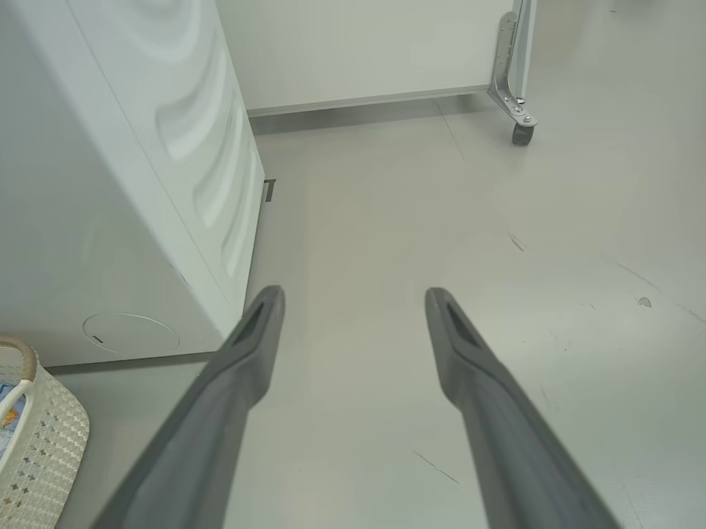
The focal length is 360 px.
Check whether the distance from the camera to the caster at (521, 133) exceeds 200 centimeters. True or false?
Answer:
false
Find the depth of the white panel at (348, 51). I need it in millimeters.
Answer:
I'd say 799 millimeters.
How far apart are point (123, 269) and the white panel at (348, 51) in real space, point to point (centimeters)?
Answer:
roughly 69.4 centimeters
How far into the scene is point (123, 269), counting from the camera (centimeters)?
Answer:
Somewhere near 35.7 centimeters.
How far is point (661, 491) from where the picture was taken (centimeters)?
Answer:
Close to 39.3 centimeters.
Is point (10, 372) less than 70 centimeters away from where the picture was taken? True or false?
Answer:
true
